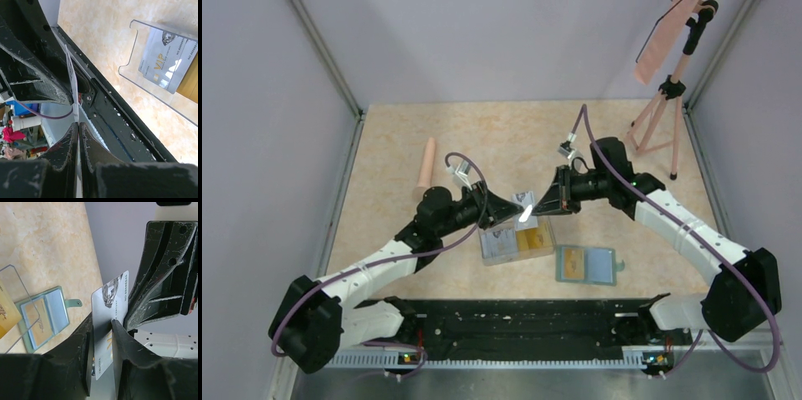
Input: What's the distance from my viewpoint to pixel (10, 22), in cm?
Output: Pixel (10, 22) sits about 16.9 cm away.
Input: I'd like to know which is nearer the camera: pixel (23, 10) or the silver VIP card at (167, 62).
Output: That would be pixel (23, 10).
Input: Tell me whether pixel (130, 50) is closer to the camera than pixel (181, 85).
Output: No.
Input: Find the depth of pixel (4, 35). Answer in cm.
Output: Depth: 14.9 cm.
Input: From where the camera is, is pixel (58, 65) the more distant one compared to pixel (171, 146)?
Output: No.
